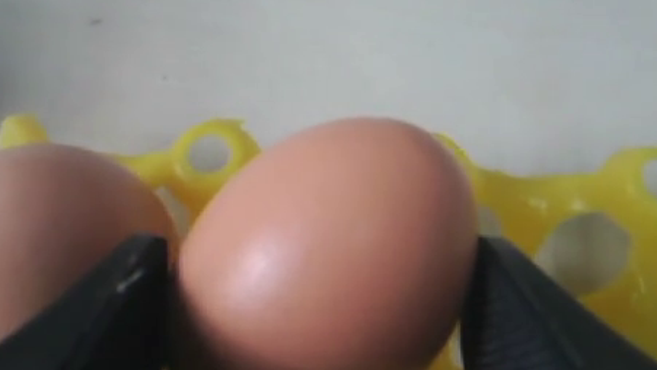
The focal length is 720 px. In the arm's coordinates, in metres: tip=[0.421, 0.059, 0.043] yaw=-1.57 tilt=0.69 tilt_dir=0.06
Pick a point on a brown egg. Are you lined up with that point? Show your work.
Brown egg: pixel (327, 286)
Going straight down, the gripper lands at: (321, 284)
Offset right in the picture ~ 0.002 m
Offset up in the picture ~ -0.002 m
Picture right, in the arm's axes = (cos(yaw), sin(yaw)) = (cos(-1.57), sin(-1.57)) = (0.001, -1.000)
Picture up, in the arm's axes = (-sin(yaw), cos(yaw)) = (1.000, 0.001)
Move = offset right * picture right + offset up * picture up = 0.002 * (0.001, -1.000) + (-0.002) * (1.000, 0.001) = (-0.002, -0.002) m
New position = tip + move = (0.421, 0.059) + (-0.002, -0.002) = (0.419, 0.057) m
Distance to move = sqrt((-0.002)**2 + (-0.002)**2) = 0.003 m
Lined up (within 0.02 m)? 0.003 < 0.02, so yes
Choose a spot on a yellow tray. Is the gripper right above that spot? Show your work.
Yellow tray: pixel (560, 213)
Going straight down, the gripper lands at: (321, 284)
Offset right in the picture ~ 0.056 m
Offset up in the picture ~ 0.022 m
Picture right, in the arm's axes = (cos(yaw), sin(yaw)) = (cos(-1.57), sin(-1.57)) = (0.001, -1.000)
Picture up, in the arm's axes = (-sin(yaw), cos(yaw)) = (1.000, 0.001)
Move = offset right * picture right + offset up * picture up = 0.056 * (0.001, -1.000) + 0.022 * (1.000, 0.001) = (0.022, -0.056) m
New position = tip + move = (0.421, 0.059) + (0.022, -0.056) = (0.443, 0.003) m
Distance to move = sqrt(0.022**2 + (-0.056)**2) = 0.060 m
Lined up (within 0.02 m)? 0.060 >= 0.02, so no
